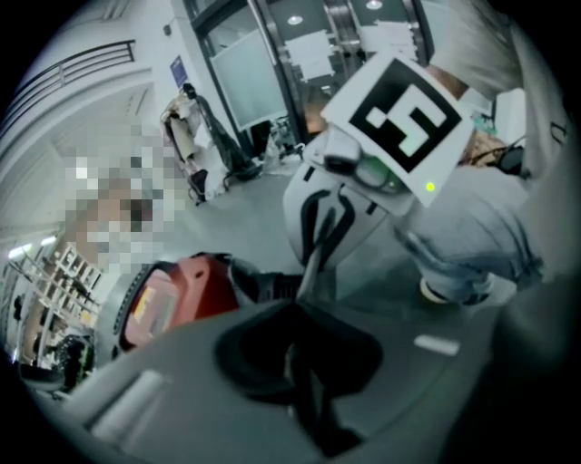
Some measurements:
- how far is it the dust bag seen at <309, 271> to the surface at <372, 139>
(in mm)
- approximately 123 millimeters
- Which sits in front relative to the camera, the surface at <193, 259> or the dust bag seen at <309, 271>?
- the dust bag seen at <309, 271>
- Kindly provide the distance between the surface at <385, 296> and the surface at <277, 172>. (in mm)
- approximately 1471 millimeters
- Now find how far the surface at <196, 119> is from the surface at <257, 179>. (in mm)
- approximately 1226 millimeters
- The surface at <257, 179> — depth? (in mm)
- approximately 1607 millimeters
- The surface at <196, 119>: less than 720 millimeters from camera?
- no
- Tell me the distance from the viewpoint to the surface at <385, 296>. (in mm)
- approximately 418 millimeters
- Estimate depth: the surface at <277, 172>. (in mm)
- approximately 1454 millimeters
